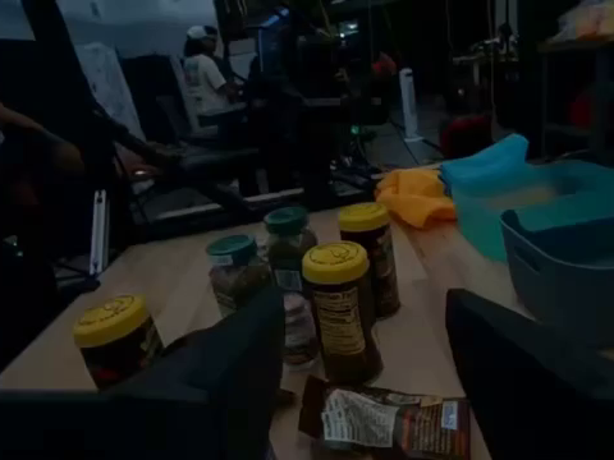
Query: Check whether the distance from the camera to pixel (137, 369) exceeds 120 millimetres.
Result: yep
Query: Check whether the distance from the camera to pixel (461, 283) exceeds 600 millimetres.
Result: nope
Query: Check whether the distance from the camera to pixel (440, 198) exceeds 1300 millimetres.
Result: nope
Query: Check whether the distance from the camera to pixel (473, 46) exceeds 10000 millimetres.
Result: nope
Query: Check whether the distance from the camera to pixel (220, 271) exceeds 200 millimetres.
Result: yep
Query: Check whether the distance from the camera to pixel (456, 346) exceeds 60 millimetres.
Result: yep
